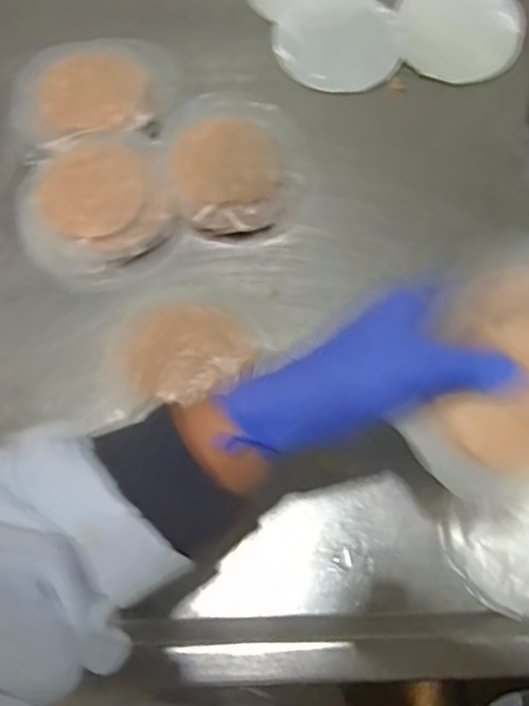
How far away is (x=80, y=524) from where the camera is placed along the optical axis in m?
0.29

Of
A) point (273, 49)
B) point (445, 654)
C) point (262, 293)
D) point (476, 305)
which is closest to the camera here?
point (476, 305)

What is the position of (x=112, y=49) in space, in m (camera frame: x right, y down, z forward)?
(-0.132, -0.264, 0.551)

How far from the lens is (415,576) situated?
0.43m

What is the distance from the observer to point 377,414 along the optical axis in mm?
308

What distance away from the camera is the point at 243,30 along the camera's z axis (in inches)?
24.04

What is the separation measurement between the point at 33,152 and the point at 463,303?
1.360 ft

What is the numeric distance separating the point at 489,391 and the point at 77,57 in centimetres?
46.3

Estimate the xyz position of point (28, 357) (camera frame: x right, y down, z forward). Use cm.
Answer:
(-18.6, 0.4, 50.2)

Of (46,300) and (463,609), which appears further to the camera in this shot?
(46,300)

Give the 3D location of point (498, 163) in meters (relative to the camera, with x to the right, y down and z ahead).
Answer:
(0.212, -0.170, 0.548)

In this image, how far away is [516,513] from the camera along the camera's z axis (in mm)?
433

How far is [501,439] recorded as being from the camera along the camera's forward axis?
0.32 m

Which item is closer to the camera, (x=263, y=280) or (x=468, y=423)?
(x=468, y=423)

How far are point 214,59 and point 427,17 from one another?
8.30 inches

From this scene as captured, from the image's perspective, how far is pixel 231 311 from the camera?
0.49 meters

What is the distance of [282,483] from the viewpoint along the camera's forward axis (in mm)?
456

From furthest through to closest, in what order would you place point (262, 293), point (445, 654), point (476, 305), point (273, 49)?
point (273, 49) > point (262, 293) > point (445, 654) > point (476, 305)

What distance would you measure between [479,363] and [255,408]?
0.11 m

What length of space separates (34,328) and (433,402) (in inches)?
13.33

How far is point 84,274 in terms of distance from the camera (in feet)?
1.67

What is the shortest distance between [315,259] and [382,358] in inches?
9.36
